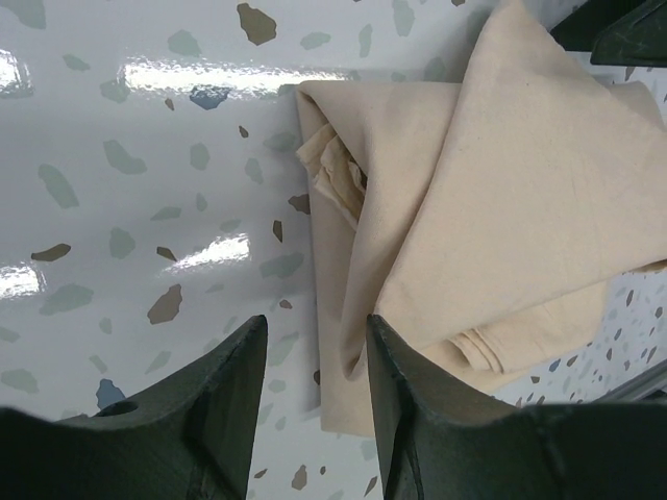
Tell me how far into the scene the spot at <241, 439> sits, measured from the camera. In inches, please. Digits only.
3.9
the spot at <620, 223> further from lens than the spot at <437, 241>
yes
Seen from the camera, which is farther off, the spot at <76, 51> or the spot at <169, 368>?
spot at <169, 368>
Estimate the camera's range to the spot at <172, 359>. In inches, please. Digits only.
8.2
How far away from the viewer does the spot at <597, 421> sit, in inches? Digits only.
1.3
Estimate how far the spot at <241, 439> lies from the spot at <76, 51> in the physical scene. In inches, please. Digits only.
6.1
